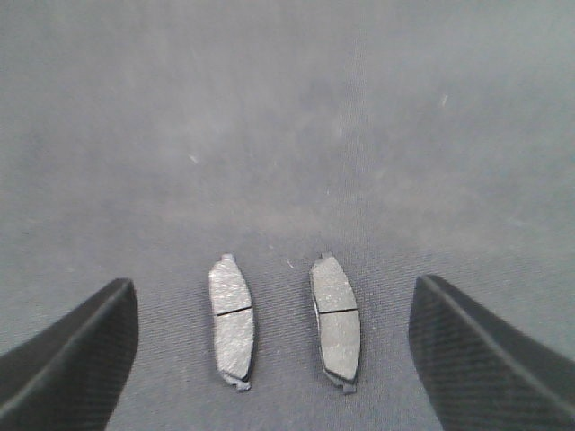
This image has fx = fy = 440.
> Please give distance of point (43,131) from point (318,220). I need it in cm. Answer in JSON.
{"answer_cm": 33.3}
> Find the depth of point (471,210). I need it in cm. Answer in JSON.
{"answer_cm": 42.1}
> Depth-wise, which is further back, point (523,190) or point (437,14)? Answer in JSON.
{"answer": "point (437,14)"}
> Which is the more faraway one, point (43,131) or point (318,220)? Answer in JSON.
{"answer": "point (43,131)"}
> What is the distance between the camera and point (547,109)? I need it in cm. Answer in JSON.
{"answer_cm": 47.1}
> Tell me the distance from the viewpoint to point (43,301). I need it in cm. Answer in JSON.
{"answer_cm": 40.8}
